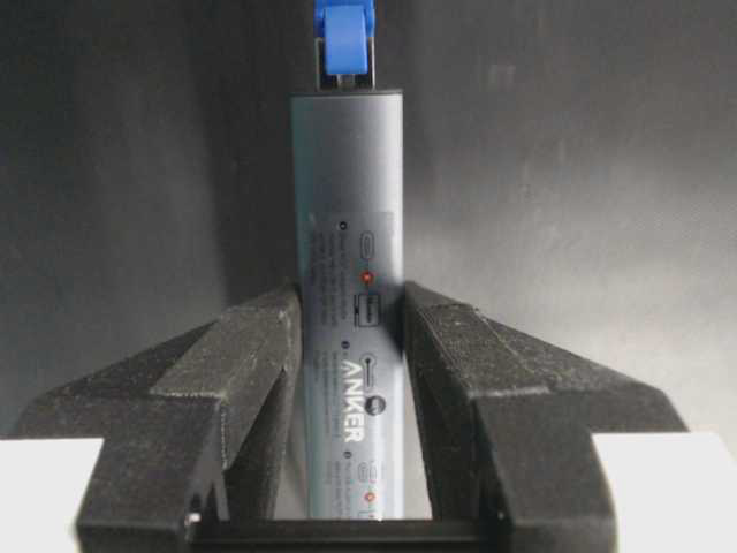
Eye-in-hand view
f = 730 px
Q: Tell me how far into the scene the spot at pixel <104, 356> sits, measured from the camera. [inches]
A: Estimated at 7 in.
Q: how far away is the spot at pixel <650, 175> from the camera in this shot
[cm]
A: The depth is 17 cm.
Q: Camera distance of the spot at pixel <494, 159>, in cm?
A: Estimated at 17 cm.
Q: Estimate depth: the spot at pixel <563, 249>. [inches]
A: The camera is 7 in from the spot at pixel <563, 249>.
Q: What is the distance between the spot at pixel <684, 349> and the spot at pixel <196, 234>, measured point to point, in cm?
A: 12 cm or so.
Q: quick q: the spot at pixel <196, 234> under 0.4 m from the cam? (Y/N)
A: Y.
